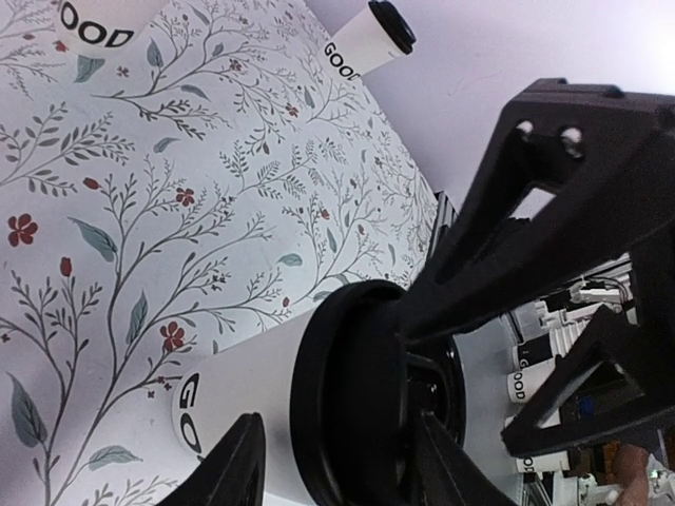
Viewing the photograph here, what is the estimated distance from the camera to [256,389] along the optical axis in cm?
10.7

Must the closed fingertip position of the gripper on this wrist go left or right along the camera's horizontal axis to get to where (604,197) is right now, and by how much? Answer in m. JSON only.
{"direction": "right", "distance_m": 0.050}

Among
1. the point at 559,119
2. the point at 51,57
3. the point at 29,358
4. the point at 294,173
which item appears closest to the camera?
the point at 559,119

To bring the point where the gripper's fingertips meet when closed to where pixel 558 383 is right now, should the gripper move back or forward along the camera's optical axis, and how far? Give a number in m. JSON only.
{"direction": "forward", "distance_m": 0.034}

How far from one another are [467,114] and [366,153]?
266 millimetres

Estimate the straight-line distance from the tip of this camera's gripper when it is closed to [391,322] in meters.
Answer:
0.035

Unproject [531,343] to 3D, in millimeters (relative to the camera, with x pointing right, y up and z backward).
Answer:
(435, -211, -699)

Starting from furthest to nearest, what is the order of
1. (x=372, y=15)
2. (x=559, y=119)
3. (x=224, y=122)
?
(x=372, y=15)
(x=224, y=122)
(x=559, y=119)

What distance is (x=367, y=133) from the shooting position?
48.1 centimetres

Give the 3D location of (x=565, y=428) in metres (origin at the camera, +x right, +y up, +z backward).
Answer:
(0.090, -0.071, -0.109)

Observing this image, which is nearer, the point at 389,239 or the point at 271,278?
the point at 271,278

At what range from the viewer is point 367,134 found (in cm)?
48.0

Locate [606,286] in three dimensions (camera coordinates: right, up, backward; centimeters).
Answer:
(58.1, -8.2, -61.5)

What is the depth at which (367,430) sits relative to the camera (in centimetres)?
8.3

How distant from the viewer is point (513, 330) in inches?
31.00

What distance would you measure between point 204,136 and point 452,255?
8.29 inches

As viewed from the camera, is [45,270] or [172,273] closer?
[45,270]

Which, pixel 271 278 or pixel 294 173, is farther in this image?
pixel 294 173

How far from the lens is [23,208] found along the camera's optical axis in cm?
12.8

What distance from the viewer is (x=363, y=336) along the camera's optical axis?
9.7 cm

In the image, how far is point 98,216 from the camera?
161mm

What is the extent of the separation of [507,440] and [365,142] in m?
0.404

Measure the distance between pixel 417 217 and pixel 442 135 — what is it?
21.2cm

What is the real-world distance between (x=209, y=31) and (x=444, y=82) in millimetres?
425

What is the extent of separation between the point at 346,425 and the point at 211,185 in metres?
0.192

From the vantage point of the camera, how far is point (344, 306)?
10.5 centimetres

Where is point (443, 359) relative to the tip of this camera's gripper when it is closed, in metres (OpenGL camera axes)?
(0.040, 0.010, -0.031)
